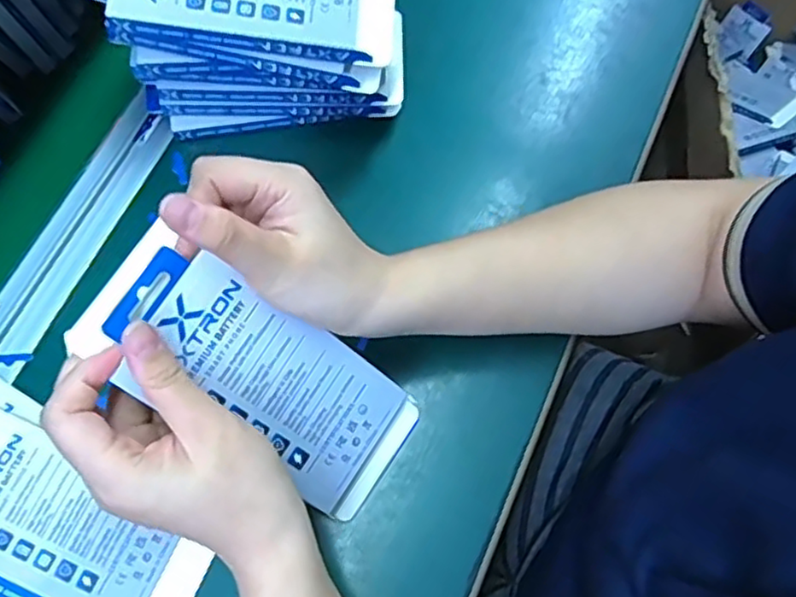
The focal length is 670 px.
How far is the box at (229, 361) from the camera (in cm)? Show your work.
Opposite edges: (107, 281), (388, 467)
Real size ≈ 17.0 cm
Size in the image = √((388 - 107)² + (467 - 281)²) = 337 px
Distance = focal length · real size / size in the image = 670 · 17.0 / 337 = 33.8 cm
